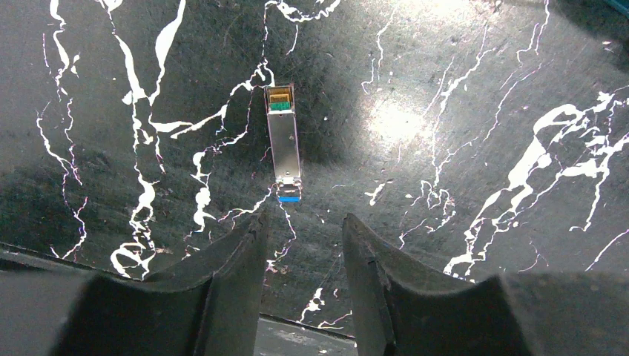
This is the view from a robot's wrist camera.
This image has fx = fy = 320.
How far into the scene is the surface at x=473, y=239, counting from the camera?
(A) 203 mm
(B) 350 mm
A

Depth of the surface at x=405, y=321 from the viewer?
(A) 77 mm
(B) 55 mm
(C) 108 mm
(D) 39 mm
B

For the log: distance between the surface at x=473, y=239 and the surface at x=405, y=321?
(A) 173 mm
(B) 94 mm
A

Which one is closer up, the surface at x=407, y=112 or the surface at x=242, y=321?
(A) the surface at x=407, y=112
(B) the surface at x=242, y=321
B

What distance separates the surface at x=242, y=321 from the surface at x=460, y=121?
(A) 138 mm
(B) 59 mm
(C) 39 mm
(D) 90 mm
A

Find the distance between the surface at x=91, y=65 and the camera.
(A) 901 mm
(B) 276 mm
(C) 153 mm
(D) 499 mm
C

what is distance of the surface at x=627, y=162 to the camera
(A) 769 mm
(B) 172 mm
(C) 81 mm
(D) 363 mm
B

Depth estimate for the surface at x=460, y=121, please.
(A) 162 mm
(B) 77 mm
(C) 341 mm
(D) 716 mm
A

